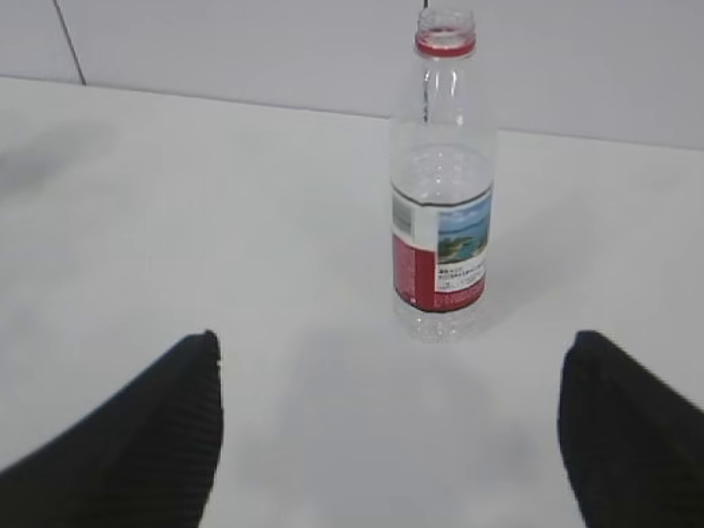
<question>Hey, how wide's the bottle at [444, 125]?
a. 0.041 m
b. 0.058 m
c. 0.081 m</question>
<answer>b. 0.058 m</answer>
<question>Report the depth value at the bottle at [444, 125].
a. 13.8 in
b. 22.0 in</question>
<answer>a. 13.8 in</answer>
